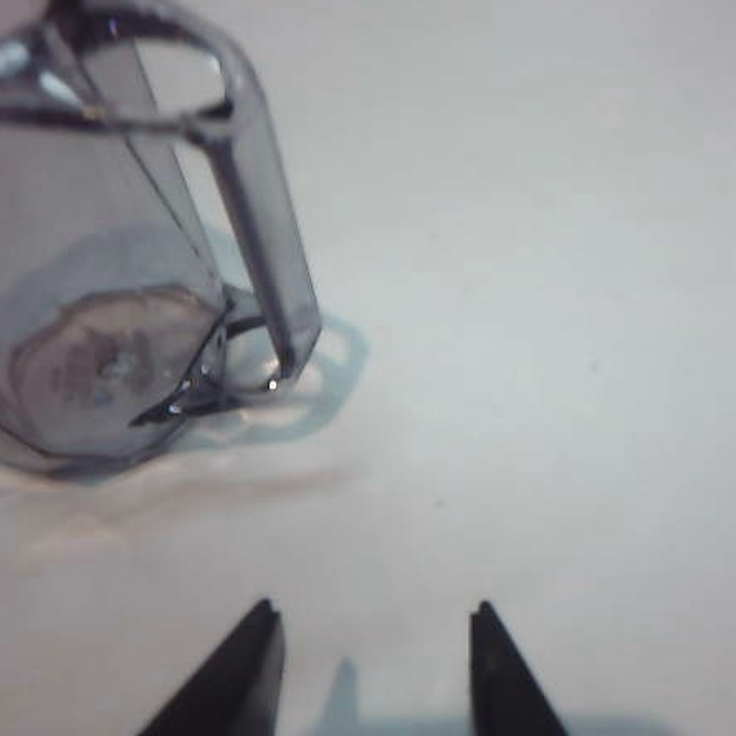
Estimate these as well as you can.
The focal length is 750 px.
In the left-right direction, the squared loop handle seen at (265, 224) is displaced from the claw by 24 mm to the left.
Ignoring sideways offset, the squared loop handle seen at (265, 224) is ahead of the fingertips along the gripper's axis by 60 mm.
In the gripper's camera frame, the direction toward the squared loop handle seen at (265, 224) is up.
